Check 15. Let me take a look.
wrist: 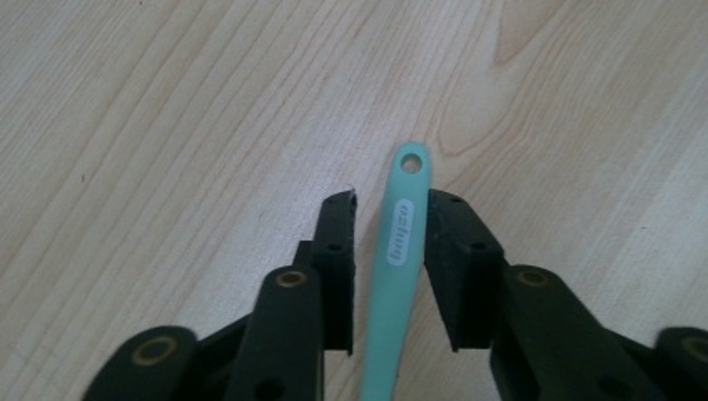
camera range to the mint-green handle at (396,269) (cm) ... 13.4
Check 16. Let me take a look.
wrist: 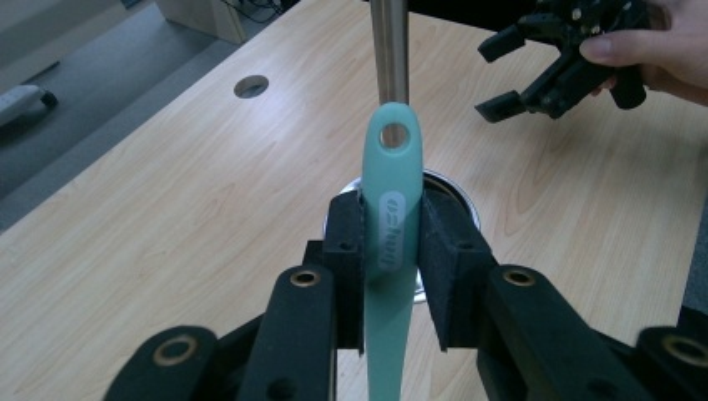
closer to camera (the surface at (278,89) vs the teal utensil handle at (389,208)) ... teal utensil handle at (389,208)
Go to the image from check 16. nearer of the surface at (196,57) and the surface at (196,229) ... surface at (196,229)
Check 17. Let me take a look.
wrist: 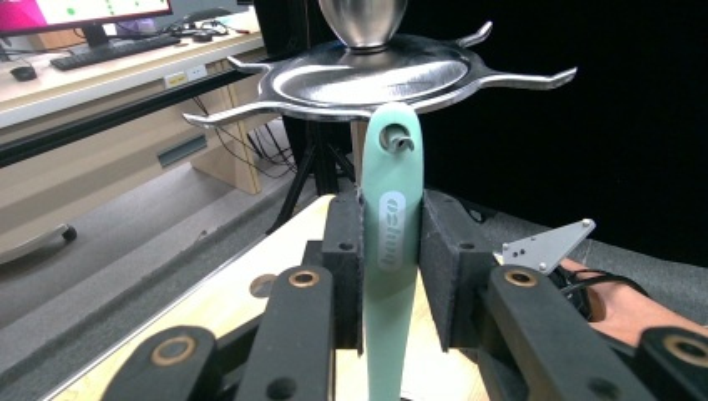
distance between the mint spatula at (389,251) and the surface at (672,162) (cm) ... 130.1
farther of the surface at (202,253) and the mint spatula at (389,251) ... surface at (202,253)
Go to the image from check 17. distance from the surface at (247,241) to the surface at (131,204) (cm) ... 77.0
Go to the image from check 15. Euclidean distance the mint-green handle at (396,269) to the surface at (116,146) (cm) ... 12.9
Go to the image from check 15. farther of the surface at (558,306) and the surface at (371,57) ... surface at (371,57)
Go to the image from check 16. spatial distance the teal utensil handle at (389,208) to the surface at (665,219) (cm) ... 34.3
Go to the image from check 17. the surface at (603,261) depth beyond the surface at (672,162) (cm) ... 21.4
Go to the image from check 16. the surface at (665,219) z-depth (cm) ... 31.9
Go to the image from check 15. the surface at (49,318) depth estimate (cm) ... 15.1
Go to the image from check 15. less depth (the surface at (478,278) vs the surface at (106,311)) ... surface at (478,278)
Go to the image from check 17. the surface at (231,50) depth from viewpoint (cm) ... 151.1
